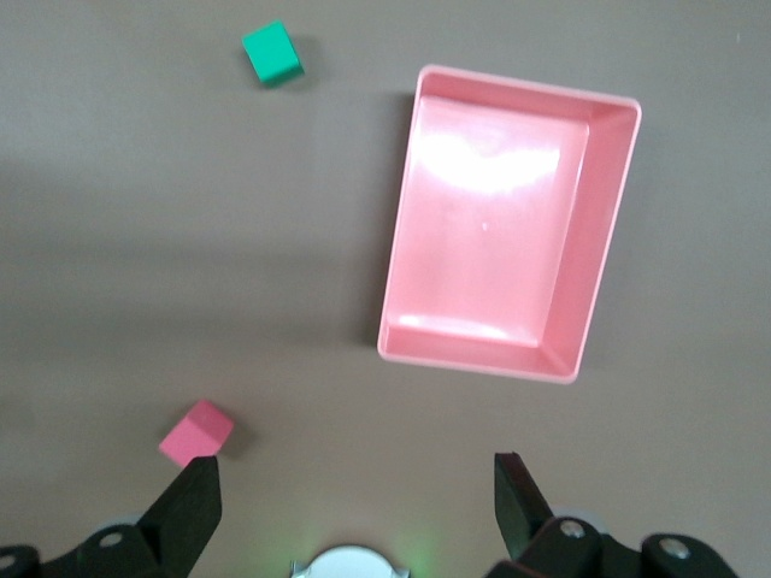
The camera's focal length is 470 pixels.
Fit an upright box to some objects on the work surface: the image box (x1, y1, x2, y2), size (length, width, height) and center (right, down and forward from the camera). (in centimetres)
1. green cube: [242, 20, 304, 87]; [5.5, 5.0, 4.8]; [-12.8, -26.9, 54.1] cm
2. pink plastic tray: [378, 66, 641, 383]; [32.8, 24.2, 8.5]; [13.5, -6.9, 56.9] cm

